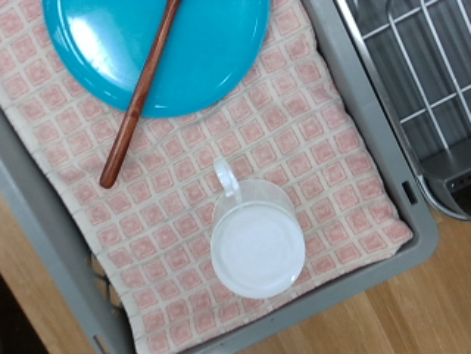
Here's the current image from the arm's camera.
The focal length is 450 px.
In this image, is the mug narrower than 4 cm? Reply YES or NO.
NO.
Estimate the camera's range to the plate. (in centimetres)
36.4 cm.
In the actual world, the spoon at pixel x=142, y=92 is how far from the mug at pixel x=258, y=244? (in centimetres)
15.2 cm.
